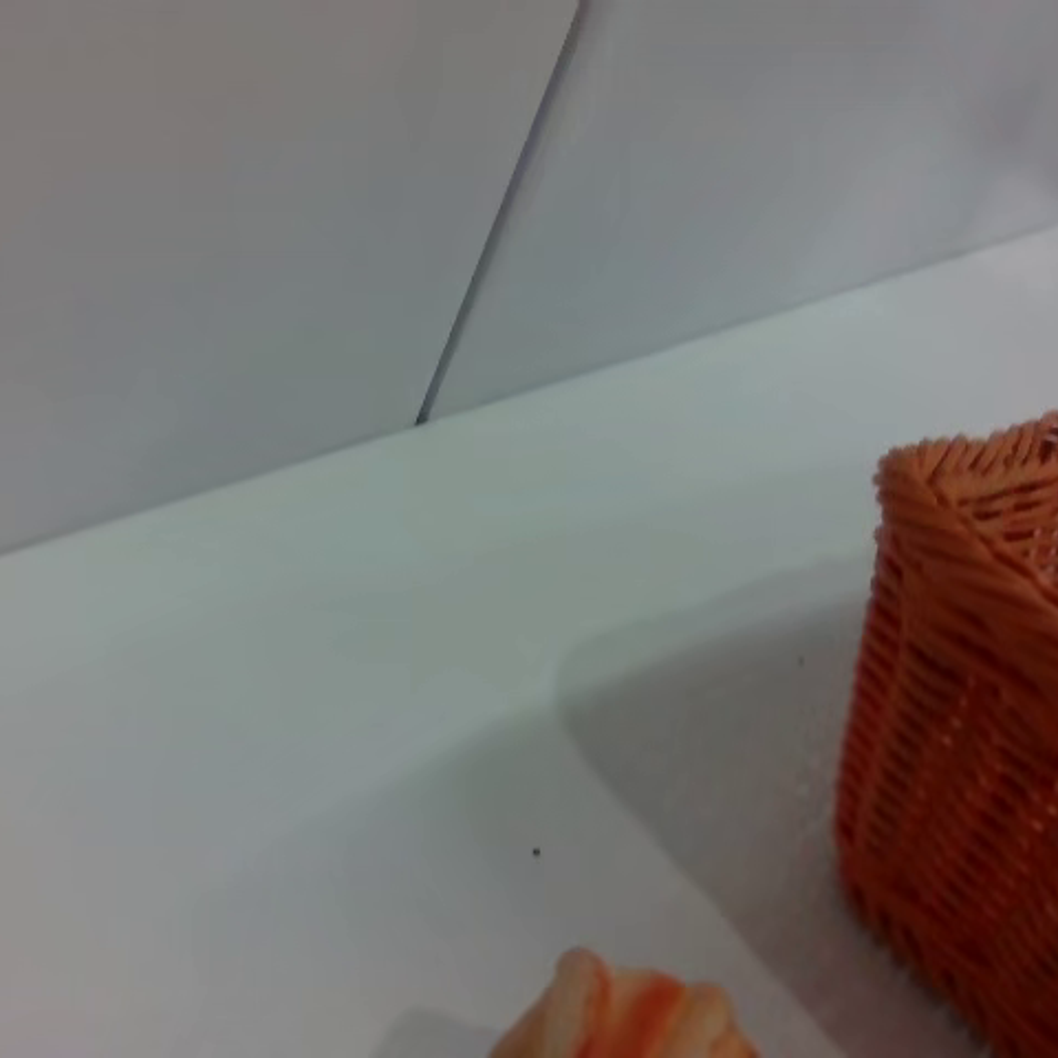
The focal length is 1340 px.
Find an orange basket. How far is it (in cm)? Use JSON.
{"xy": [973, 704], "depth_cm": 24.5}
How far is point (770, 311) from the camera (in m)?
0.538
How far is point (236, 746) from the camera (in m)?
0.286
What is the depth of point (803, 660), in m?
0.368
